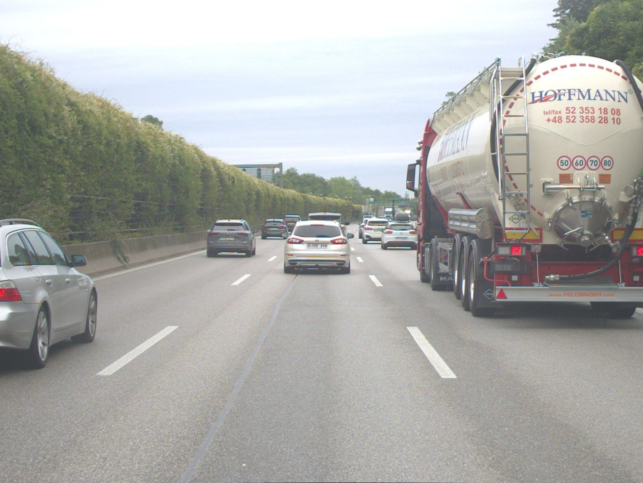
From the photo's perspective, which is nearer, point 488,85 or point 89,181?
point 488,85

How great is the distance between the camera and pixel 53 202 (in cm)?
2971

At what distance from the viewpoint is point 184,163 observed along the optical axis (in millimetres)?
58510

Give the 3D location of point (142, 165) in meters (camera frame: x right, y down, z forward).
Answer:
(-5.92, -2.49, 45.48)

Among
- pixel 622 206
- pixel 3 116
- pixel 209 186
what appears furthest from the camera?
pixel 209 186

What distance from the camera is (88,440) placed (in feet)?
31.2

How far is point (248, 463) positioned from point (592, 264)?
13.0 meters

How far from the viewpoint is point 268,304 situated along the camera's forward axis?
24.2 metres

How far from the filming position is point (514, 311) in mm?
19464

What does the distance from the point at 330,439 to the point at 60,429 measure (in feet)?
6.57

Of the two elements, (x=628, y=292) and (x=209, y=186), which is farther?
(x=209, y=186)

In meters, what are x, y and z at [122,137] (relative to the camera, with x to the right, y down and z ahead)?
(-5.93, -3.08, 41.10)

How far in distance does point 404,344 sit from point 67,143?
59.0 ft

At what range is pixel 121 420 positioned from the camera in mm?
10412

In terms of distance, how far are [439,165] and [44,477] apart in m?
23.6

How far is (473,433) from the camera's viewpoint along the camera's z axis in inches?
390

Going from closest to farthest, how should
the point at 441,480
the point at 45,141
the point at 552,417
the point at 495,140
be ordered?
the point at 441,480 → the point at 552,417 → the point at 495,140 → the point at 45,141

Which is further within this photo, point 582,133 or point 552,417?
point 582,133

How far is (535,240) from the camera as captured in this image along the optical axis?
18116 millimetres

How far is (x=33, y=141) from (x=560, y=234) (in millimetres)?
14367

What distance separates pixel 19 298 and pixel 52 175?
19.3 metres

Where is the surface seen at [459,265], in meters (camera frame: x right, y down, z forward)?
(2.61, 0.46, 26.13)

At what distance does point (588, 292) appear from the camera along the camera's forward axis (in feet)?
58.5
